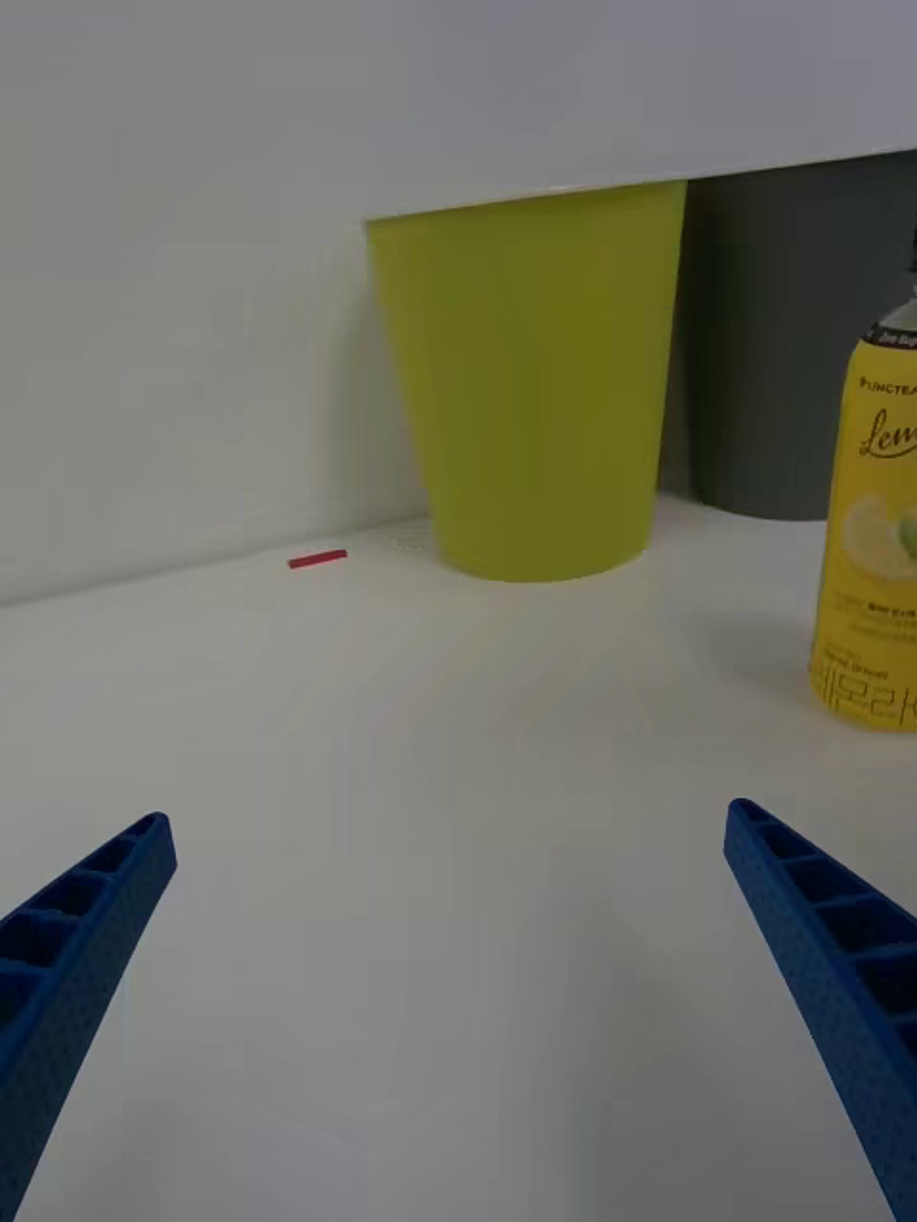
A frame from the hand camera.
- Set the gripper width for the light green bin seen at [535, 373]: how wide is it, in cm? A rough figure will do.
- Looks like 17 centimeters.
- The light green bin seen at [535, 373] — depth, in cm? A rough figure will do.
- Somewhere near 43 centimeters.
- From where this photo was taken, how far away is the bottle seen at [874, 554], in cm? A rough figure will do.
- Close to 30 centimeters.
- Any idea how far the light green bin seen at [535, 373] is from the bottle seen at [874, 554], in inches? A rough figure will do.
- Looks like 8 inches.
